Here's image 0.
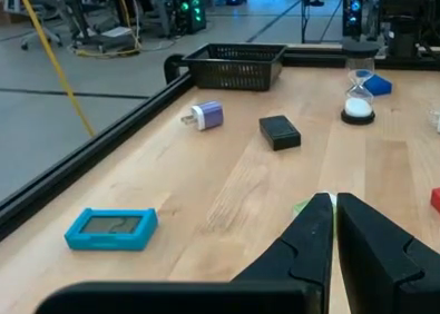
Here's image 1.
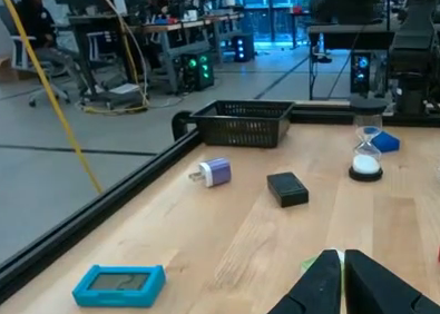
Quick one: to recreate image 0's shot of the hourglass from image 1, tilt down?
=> yes
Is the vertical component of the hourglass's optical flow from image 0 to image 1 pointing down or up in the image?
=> down
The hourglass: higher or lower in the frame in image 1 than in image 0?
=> lower
